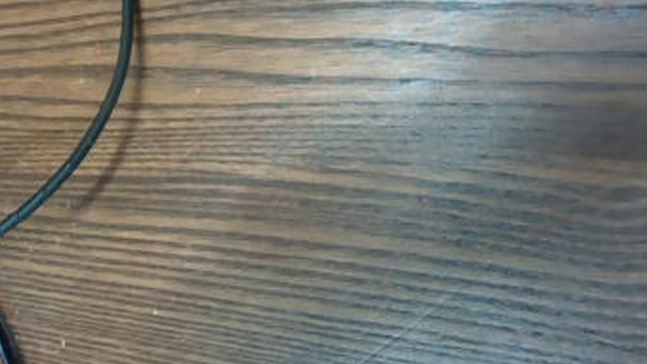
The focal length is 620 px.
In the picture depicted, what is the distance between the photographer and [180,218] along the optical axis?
183mm

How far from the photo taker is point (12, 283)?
0.209m

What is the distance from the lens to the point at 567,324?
6.18 inches

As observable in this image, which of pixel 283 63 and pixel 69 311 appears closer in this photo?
pixel 283 63

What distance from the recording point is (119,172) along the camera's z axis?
7.35 inches

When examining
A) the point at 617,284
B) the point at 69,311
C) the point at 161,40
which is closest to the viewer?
the point at 617,284

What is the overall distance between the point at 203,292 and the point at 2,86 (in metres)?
0.096

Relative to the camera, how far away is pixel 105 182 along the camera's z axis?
189 millimetres

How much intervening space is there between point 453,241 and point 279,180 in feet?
0.158

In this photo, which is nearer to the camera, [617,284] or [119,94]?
[617,284]

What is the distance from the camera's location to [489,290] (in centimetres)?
16.1

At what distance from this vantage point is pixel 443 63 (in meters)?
0.154

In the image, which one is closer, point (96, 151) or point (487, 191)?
point (487, 191)

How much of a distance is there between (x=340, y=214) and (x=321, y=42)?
46 millimetres

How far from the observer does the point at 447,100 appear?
0.155 meters

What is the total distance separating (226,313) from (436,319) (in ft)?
0.201

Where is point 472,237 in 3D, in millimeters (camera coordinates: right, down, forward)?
(36, 14, 160)

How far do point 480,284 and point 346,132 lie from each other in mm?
51

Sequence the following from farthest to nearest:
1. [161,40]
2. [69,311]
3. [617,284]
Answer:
[69,311]
[161,40]
[617,284]

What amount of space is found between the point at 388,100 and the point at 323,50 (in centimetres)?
2.1

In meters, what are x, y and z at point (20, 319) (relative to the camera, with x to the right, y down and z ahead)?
(-0.109, 0.050, 0.211)

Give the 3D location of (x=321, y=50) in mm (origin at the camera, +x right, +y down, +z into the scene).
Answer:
(-1, -34, 162)

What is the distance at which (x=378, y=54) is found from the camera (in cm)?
15.8
